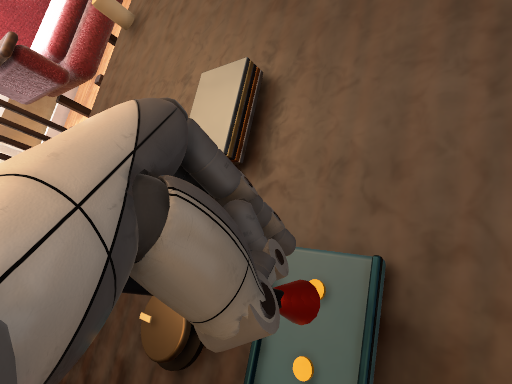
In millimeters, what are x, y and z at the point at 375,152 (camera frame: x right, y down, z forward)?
(124, -41, 341)

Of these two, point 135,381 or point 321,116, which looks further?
point 135,381

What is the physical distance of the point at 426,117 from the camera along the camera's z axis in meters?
0.319

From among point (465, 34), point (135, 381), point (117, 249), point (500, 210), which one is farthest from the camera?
point (135, 381)

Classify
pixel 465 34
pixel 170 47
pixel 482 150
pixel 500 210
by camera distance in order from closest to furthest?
pixel 500 210 → pixel 482 150 → pixel 465 34 → pixel 170 47

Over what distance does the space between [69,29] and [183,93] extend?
222.8 centimetres

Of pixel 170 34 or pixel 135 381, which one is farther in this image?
pixel 170 34

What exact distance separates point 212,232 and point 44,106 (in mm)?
4270

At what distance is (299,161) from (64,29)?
2.552 m

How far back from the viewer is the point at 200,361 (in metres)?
0.396

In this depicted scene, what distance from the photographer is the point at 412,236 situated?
0.293m

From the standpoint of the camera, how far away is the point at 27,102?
103.59 inches

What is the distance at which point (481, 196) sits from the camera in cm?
27.0

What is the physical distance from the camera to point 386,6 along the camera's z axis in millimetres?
392

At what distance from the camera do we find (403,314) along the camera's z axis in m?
0.278

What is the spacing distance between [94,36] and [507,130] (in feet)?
8.766

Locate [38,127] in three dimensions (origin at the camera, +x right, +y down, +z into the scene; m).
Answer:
(-2.334, -0.692, 3.529)

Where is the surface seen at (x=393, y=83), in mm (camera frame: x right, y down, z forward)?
(148, -117, 354)

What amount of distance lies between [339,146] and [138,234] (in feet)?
1.056

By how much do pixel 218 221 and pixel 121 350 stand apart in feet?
1.647

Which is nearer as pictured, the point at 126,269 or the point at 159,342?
the point at 126,269

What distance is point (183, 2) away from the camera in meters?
0.760

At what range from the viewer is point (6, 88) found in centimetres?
243.4
